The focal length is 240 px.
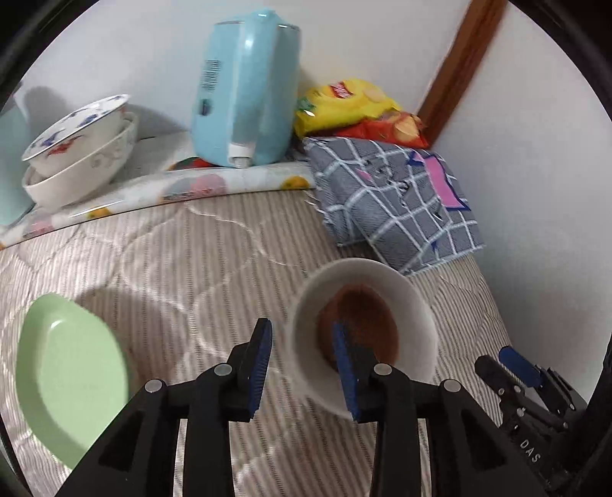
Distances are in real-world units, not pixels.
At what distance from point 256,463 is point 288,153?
0.37 metres

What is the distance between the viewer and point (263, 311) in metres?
0.20

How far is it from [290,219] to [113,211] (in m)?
0.22

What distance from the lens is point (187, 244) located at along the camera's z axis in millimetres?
219

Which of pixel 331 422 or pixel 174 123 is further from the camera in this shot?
pixel 174 123

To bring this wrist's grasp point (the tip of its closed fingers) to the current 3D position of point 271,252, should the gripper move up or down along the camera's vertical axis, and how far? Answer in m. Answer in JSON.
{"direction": "up", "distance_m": 0.049}

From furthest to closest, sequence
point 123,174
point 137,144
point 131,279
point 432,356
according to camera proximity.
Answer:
point 137,144 > point 123,174 > point 131,279 > point 432,356

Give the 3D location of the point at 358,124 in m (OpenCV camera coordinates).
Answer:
(0.089, -0.225, 0.317)

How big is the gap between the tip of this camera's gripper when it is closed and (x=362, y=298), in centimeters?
6.8

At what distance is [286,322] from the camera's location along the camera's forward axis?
204mm

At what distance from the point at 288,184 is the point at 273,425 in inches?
9.99

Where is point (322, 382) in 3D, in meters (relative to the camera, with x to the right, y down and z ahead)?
(0.013, 0.075, 0.140)

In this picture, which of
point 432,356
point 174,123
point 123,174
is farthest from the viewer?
point 174,123

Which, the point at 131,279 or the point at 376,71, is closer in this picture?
the point at 131,279

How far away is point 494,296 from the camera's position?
1.259 feet

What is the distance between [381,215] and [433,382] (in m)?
0.19

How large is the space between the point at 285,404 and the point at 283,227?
0.591 ft

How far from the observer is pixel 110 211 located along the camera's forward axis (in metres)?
0.20

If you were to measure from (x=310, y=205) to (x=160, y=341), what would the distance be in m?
0.23

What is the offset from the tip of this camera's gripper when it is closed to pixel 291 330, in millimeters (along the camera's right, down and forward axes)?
(-6, 4, 9)

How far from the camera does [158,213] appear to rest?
228mm

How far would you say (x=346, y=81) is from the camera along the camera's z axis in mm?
307

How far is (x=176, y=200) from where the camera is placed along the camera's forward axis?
234 millimetres

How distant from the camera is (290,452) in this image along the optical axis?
5.72 inches

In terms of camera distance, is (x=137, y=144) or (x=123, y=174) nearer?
(x=123, y=174)

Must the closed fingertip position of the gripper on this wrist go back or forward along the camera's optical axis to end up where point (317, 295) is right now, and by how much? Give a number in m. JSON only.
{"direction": "forward", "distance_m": 0.036}

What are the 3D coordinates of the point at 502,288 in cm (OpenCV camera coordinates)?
(42.4, 4.6, 36.2)
